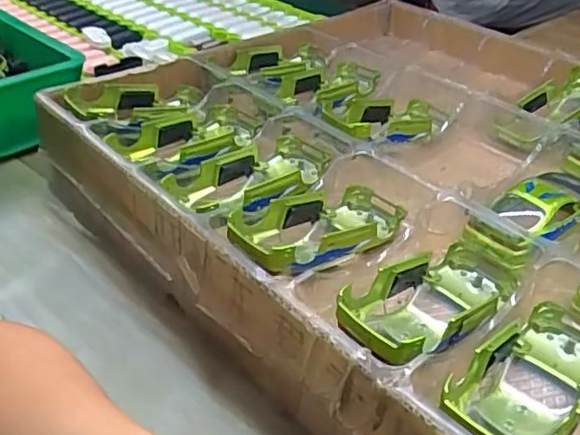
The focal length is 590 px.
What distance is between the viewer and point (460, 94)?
1.757 feet

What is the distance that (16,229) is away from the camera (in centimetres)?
50.8

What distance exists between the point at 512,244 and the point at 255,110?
0.893 feet

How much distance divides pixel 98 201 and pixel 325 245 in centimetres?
18.7

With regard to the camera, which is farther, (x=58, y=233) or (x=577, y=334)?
(x=58, y=233)

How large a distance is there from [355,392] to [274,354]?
6.9cm

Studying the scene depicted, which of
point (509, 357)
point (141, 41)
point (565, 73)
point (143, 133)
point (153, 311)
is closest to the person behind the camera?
point (509, 357)

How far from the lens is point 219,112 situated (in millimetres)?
535

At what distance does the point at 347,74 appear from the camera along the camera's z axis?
0.616m

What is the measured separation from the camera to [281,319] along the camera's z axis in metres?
0.313

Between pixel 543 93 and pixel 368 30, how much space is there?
26.9cm

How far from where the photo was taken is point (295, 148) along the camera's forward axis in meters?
0.481

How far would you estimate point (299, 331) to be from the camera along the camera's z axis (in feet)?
0.995

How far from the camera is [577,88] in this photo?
1.887 feet

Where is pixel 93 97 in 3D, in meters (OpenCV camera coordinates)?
(-0.173, -0.106, 0.530)

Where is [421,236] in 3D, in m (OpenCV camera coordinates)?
(0.096, 0.014, 0.420)

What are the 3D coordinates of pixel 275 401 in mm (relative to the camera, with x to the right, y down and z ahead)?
(-9, 115, 364)

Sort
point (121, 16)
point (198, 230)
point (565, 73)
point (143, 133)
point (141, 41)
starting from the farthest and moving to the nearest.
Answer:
point (121, 16), point (141, 41), point (565, 73), point (143, 133), point (198, 230)

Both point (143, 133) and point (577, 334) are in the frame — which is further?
point (143, 133)

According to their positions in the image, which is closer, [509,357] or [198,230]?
[509,357]

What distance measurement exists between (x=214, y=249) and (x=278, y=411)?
4.30 inches

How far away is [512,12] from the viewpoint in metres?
1.996
